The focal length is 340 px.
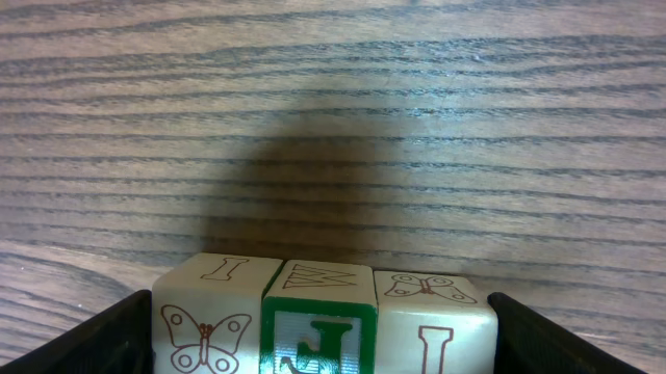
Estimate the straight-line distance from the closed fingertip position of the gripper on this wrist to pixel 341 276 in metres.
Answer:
0.01

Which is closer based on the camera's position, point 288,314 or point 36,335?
point 288,314

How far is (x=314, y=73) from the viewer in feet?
0.36

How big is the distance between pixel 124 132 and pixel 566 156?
0.487 feet

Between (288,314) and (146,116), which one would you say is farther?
(146,116)

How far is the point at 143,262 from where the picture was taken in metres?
0.12

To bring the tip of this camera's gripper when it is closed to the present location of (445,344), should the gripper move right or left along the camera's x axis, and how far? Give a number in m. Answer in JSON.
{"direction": "right", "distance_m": 0.029}

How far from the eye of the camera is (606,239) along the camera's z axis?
109mm

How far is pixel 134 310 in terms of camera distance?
0.08 meters

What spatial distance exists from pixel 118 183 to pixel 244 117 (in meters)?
0.05

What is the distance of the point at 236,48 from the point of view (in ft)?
0.37

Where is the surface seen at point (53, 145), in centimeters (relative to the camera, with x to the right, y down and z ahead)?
(-9.9, -1.4, 12.0)

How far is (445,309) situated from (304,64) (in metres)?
0.08

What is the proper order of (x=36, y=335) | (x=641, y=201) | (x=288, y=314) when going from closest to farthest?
1. (x=288, y=314)
2. (x=641, y=201)
3. (x=36, y=335)

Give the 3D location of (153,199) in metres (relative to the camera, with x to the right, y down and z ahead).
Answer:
(-0.062, 0.005, 0.119)

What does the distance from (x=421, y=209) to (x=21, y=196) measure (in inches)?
5.68

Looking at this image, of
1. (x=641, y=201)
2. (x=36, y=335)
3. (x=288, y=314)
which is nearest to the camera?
(x=288, y=314)

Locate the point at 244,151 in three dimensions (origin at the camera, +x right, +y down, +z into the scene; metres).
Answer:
(-0.029, -0.012, 0.115)

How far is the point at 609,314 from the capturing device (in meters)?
0.11

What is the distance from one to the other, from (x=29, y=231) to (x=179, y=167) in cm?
6.3

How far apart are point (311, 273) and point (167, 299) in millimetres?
40

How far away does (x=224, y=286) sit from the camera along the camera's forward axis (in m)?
0.09

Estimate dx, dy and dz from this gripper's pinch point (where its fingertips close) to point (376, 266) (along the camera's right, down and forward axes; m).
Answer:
(0.016, -0.007, 0.020)

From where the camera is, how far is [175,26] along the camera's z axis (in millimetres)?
113

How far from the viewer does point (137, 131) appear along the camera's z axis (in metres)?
0.12

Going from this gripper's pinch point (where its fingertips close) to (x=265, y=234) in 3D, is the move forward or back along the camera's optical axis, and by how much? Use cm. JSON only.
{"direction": "forward", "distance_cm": 2.2}

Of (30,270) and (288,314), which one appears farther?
(30,270)
